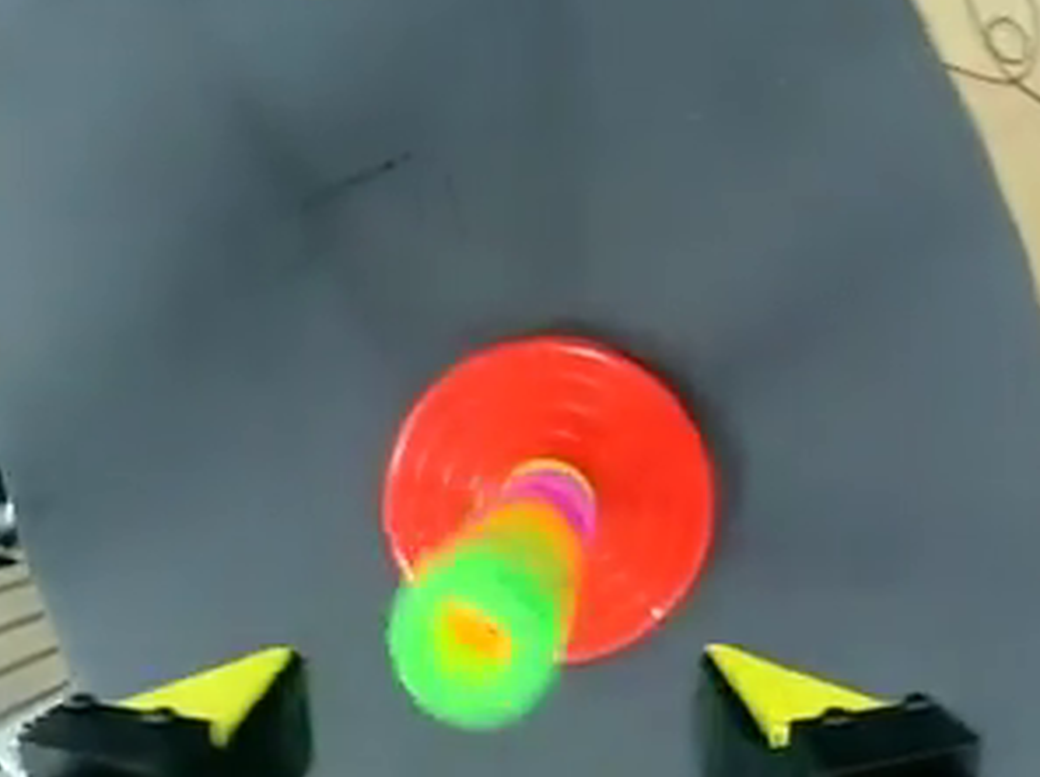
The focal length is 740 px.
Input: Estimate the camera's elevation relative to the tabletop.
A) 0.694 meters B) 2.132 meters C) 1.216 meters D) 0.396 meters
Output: D
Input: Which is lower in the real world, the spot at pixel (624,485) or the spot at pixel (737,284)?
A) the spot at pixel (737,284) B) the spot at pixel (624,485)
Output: A
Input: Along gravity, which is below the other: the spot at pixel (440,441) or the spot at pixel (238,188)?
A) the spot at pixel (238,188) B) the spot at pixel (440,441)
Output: A
